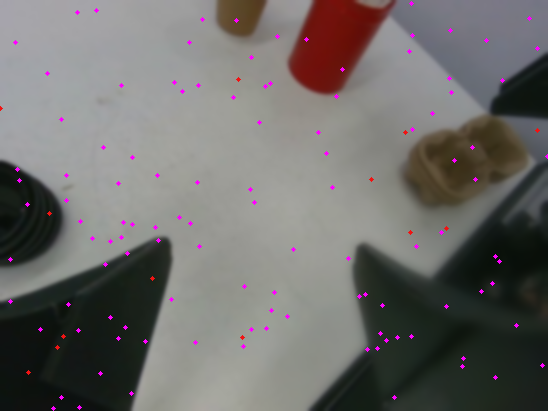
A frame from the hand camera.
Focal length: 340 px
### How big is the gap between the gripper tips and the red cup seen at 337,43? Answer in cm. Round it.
about 41 cm

